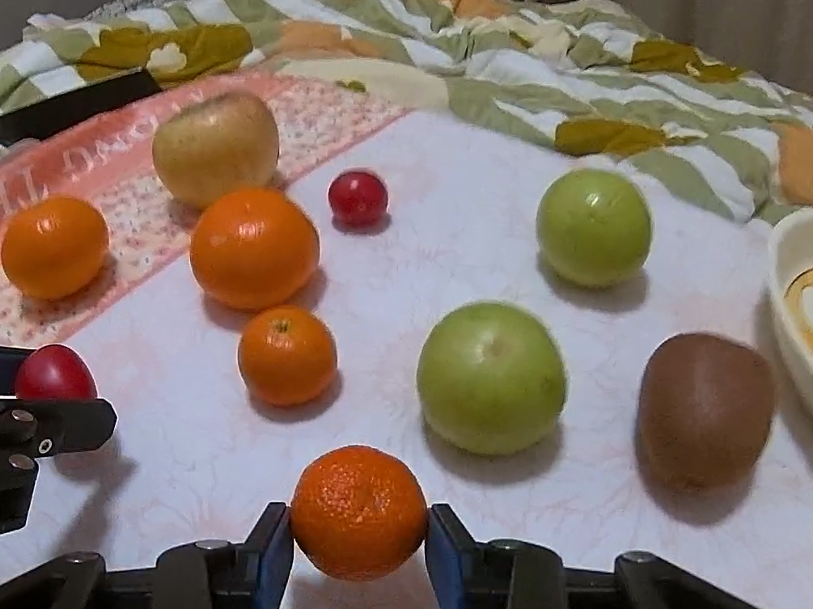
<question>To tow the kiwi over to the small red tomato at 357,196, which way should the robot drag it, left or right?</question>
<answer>Left.</answer>
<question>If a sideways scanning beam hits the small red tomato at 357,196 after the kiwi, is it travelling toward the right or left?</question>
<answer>Left.</answer>
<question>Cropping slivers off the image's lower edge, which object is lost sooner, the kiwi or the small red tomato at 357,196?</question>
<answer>The kiwi.</answer>
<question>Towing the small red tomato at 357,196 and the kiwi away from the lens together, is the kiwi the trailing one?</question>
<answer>Yes.</answer>
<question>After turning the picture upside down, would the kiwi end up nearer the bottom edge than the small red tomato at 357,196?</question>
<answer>No.</answer>
